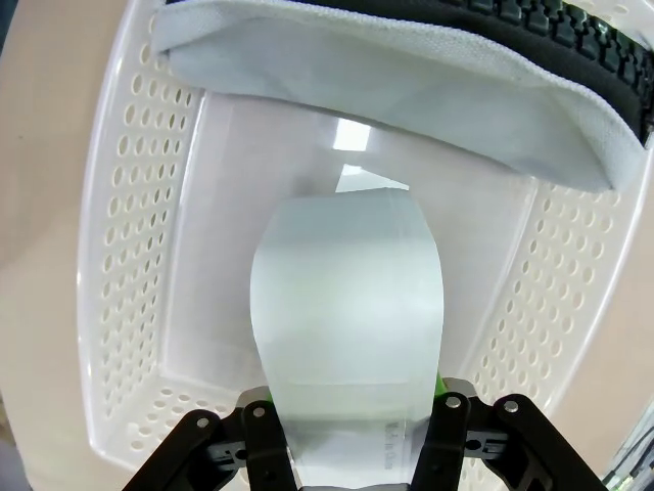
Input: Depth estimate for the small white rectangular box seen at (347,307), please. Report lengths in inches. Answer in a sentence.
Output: From the viewpoint of this photo, the small white rectangular box seen at (347,307) is 3.4 in away.
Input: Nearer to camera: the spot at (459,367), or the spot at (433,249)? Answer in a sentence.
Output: Between the spot at (459,367) and the spot at (433,249), the one closer to the camera is the spot at (433,249).
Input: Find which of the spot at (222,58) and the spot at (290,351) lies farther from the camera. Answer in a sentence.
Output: Of the spot at (222,58) and the spot at (290,351), the one with the larger depth is the spot at (222,58).
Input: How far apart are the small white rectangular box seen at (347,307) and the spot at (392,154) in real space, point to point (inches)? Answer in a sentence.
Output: Going straight from the small white rectangular box seen at (347,307) to the spot at (392,154) covers 4.7 in.
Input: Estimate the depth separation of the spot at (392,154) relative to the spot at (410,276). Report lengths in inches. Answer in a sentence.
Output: The depth offset of the spot at (392,154) relative to the spot at (410,276) is 3.8 in.
